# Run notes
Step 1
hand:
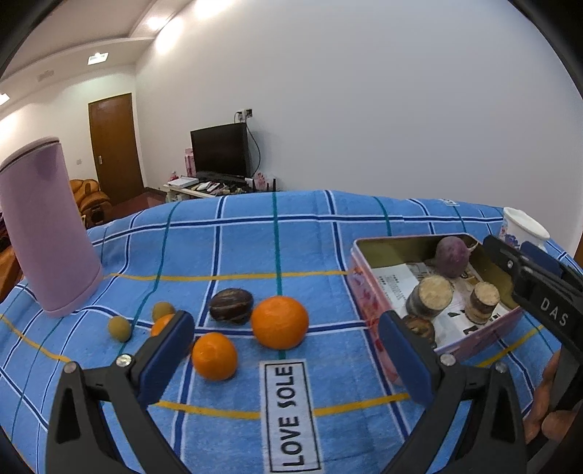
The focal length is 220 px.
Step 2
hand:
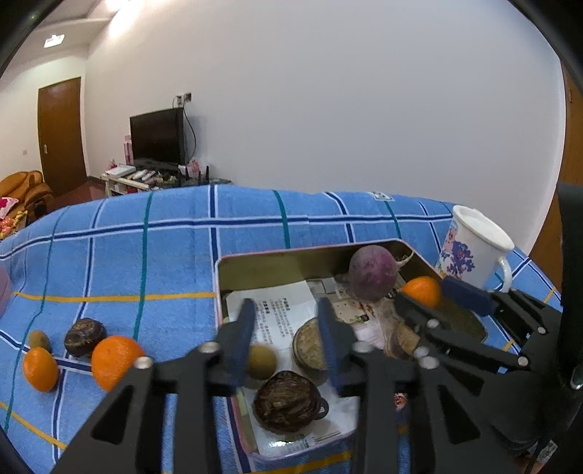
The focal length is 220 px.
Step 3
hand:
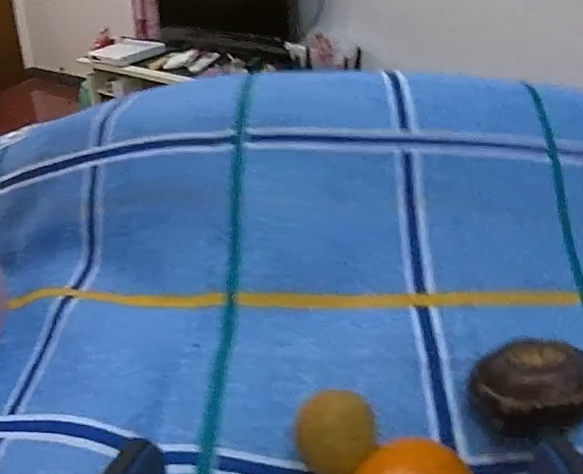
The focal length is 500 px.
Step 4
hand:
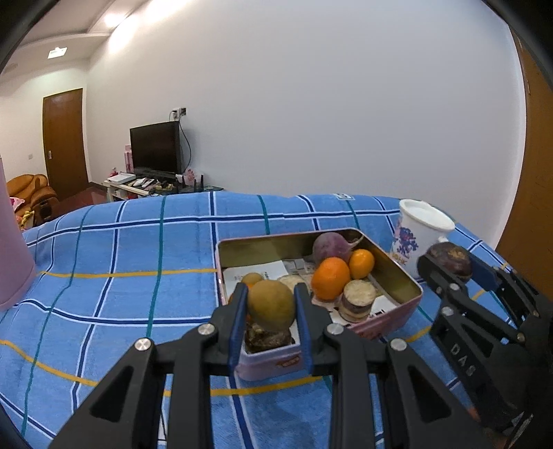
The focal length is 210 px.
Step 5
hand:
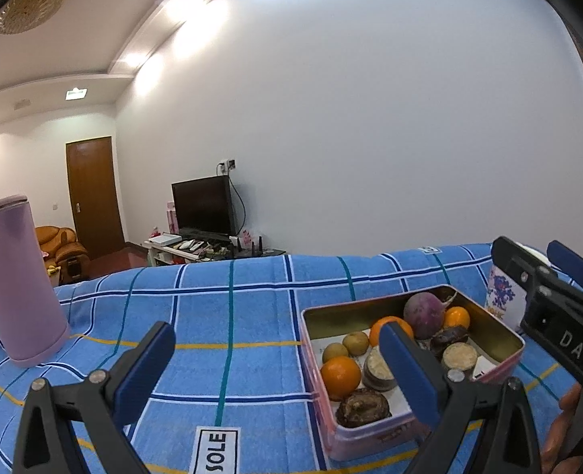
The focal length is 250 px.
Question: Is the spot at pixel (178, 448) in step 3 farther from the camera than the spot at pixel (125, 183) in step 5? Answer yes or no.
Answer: no

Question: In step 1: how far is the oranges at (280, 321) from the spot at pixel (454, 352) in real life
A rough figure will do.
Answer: 139 mm

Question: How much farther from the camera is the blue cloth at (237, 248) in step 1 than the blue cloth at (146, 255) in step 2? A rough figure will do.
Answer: 77 mm

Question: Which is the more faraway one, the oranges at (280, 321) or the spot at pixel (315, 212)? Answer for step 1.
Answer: the spot at pixel (315, 212)

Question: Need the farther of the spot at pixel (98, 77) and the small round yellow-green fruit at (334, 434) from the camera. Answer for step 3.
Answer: the spot at pixel (98, 77)

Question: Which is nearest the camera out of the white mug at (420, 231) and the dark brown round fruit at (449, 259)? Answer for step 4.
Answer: the dark brown round fruit

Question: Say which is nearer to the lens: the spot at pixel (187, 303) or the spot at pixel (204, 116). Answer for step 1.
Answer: the spot at pixel (187, 303)

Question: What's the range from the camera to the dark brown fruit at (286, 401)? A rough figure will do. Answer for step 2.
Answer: 105 mm

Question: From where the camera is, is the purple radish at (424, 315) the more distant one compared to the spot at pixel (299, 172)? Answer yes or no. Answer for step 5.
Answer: no

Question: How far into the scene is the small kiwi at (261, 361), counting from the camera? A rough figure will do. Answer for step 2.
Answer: 128 mm

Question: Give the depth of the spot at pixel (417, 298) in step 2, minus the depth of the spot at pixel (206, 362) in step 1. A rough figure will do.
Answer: 21 mm

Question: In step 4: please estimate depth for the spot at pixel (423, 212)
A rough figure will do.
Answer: 263 mm

